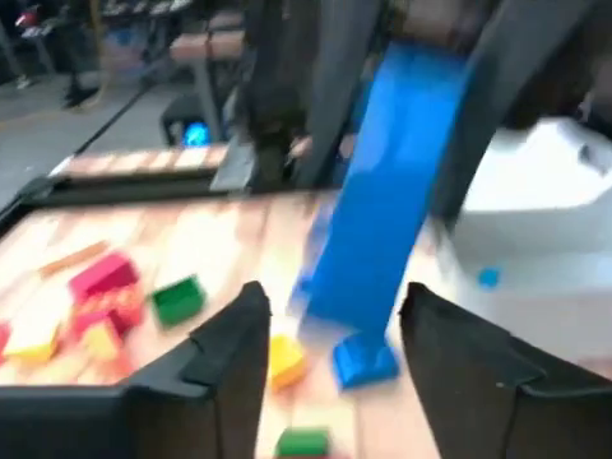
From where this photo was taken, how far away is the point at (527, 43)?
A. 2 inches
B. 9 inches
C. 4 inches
C
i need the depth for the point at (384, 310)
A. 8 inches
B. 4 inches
B
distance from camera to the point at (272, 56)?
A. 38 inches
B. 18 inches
B
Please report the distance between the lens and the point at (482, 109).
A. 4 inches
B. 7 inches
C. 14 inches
A
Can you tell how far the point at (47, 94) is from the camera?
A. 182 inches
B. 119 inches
A
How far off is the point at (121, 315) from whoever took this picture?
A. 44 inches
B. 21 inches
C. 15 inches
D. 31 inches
C
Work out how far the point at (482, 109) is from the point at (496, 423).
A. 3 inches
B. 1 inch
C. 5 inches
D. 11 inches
A
